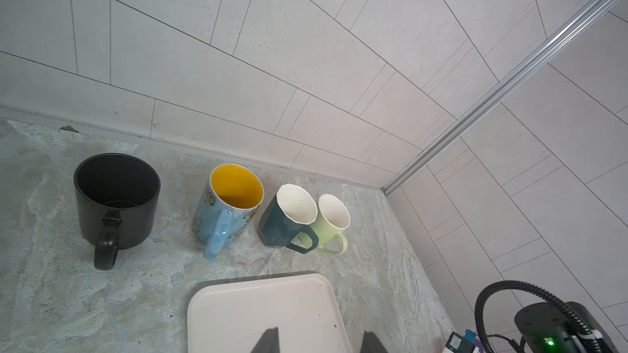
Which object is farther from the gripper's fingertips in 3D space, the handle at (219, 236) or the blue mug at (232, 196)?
blue mug
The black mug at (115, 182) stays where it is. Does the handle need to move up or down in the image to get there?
up
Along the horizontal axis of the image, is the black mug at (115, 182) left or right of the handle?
left
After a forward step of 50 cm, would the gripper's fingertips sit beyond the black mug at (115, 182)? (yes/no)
Yes
